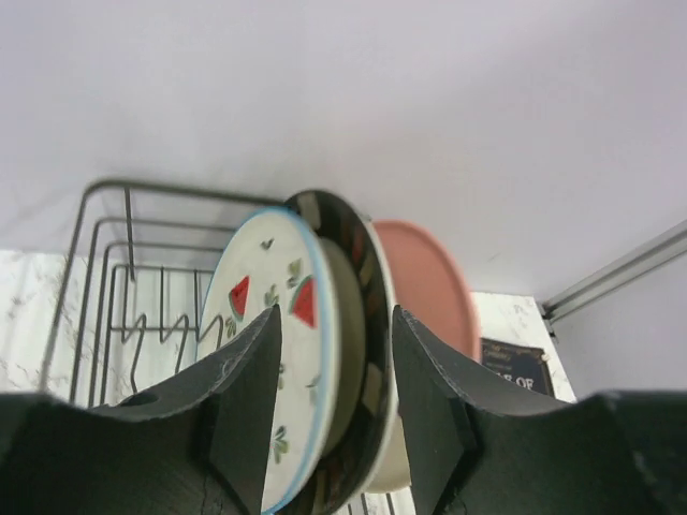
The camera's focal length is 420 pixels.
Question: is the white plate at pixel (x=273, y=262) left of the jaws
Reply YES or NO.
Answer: YES

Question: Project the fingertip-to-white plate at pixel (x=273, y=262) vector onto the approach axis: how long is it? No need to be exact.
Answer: 103 millimeters

